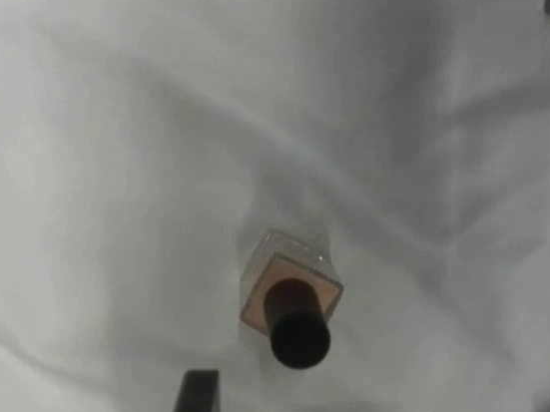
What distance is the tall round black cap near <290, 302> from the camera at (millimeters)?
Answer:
Around 216 millimeters.
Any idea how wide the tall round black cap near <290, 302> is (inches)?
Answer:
I'd say 0.6 inches.
